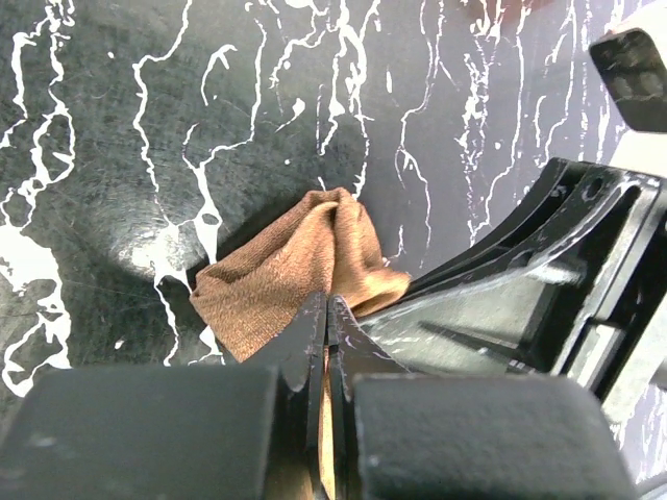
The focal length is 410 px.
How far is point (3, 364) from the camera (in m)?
0.127
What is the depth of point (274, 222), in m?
0.168
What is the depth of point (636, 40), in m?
0.142
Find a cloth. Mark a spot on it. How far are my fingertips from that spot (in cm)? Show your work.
Where the fingertips would meet: pixel (329, 306), depth ≈ 14.9 cm
Cloth: pixel (320, 247), depth ≈ 15.9 cm
Forward = object depth − fingertip depth = 15.9 − 14.9 = 1.0 cm
Right of the fingertips ≈ -0.4 cm
Down from the fingertips ≈ -2.2 cm
Straight-line distance = √(forward² + right² + down²) = √(1.0² + (-0.4)² + (-2.2)²) = 2.4 cm
